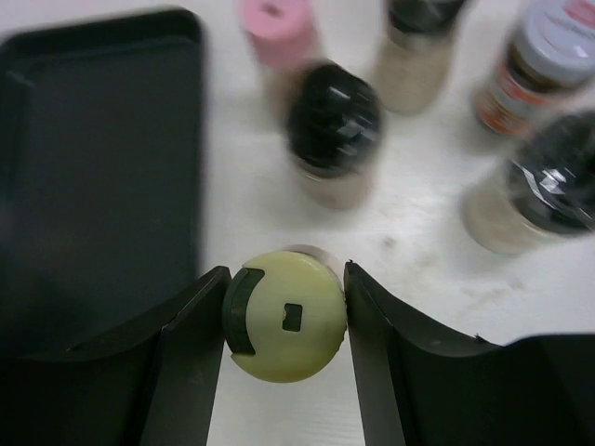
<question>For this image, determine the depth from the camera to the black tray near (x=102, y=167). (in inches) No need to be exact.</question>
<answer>14 inches</answer>
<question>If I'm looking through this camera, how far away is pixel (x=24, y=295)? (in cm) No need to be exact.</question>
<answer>34 centimetres</answer>
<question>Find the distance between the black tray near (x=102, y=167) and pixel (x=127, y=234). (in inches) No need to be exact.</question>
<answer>3 inches</answer>
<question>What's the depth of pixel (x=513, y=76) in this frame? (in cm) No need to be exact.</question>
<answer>23 centimetres</answer>
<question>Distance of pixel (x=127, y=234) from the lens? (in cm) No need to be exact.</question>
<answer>33 centimetres</answer>
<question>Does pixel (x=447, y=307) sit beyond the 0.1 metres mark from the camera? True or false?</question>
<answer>True</answer>
